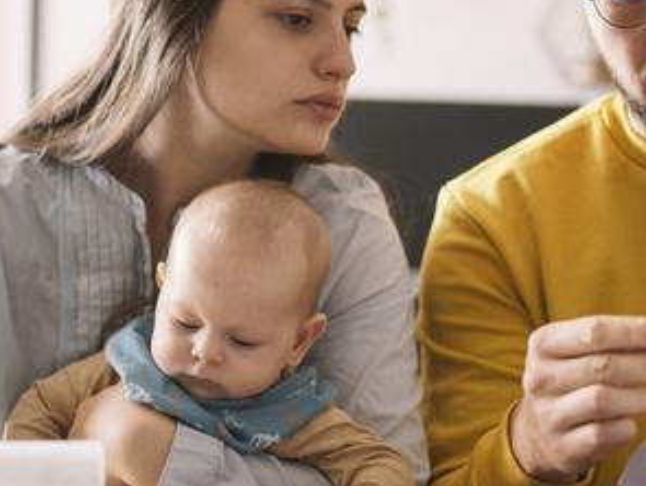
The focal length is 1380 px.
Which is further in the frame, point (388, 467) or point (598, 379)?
point (388, 467)

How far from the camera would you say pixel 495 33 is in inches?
137

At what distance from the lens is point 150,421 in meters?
1.36

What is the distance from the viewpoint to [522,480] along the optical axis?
1217 millimetres

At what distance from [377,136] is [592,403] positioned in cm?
159

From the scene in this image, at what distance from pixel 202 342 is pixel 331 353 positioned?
0.21 metres

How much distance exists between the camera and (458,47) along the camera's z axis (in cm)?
351

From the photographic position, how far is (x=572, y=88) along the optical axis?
11.3 ft

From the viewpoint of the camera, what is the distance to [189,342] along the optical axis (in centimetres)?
137

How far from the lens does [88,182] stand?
153cm

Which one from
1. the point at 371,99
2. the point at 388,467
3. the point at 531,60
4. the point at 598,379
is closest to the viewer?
the point at 598,379

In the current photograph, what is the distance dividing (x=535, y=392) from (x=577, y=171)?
54 centimetres

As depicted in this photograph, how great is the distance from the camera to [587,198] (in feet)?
5.03

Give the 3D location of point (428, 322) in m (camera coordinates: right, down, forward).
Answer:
(0.12, 0.09, 1.56)

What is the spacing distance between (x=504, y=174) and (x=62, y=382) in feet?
1.77

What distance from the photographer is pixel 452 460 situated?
1.48m

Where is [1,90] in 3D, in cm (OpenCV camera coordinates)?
(-94, -45, 414)

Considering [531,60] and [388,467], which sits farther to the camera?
[531,60]

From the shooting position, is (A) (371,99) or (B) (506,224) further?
(A) (371,99)

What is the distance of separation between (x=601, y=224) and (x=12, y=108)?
2.92 metres

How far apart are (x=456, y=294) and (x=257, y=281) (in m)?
0.27

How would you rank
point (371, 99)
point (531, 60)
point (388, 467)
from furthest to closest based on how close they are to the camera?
point (531, 60) > point (371, 99) > point (388, 467)

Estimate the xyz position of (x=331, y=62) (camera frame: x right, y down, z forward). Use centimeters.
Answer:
(1, -20, 150)
